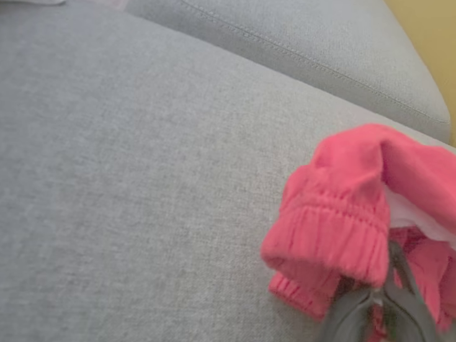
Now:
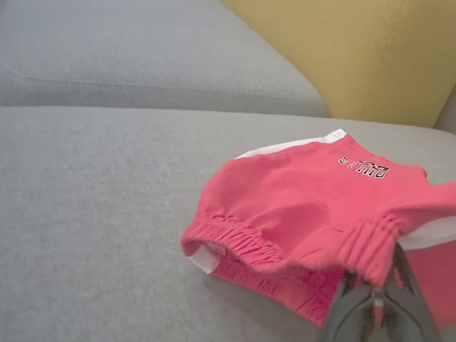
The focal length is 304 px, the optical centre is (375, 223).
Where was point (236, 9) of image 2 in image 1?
[390, 5]
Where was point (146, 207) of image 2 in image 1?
[241, 213]
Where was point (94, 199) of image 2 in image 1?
[180, 177]
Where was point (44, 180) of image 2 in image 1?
[130, 124]
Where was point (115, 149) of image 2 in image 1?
[233, 113]
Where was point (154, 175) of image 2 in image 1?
[266, 167]
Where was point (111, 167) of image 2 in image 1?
[219, 136]
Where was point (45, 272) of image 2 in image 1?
[55, 285]
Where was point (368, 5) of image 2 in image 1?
out of view
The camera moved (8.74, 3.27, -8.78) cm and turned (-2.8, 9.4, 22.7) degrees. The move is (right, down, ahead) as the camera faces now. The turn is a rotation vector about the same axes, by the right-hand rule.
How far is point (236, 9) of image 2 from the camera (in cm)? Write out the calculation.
Match in image 1: (390, 5)
Lens distortion: too large to triangulate
Depth by eye ≈ 110.4 cm
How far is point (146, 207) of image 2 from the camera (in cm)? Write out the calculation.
Match in image 1: (241, 213)
Lens distortion: too large to triangulate
Depth by eye ≈ 23.3 cm
